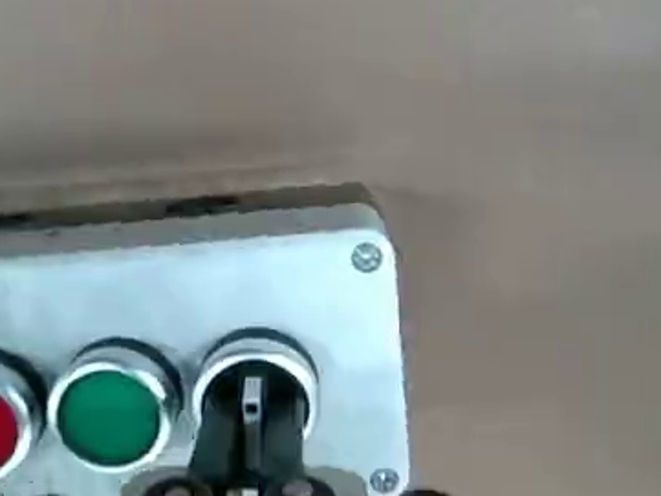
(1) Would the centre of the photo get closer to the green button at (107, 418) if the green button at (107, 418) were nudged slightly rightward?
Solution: Yes.
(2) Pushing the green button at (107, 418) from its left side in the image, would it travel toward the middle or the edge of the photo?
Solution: The middle.
